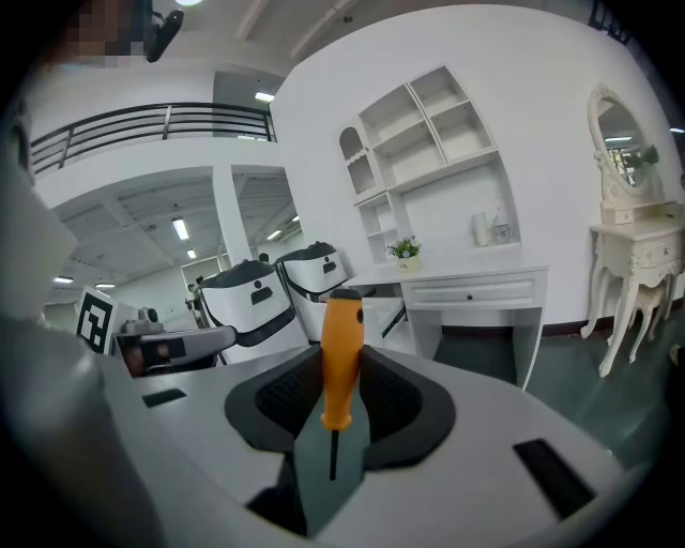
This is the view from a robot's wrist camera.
Input: What's the depth to the screwdriver near <343, 343> in metres? A rough figure will do.
Output: 0.09 m
Input: From where the camera stands, is the surface at <442, 153> or the surface at <276, 265> closer?
Output: The surface at <442, 153>
Input: please estimate depth for the surface at <354, 346>
In metres, please. A rough figure will do.
Output: 0.09 m
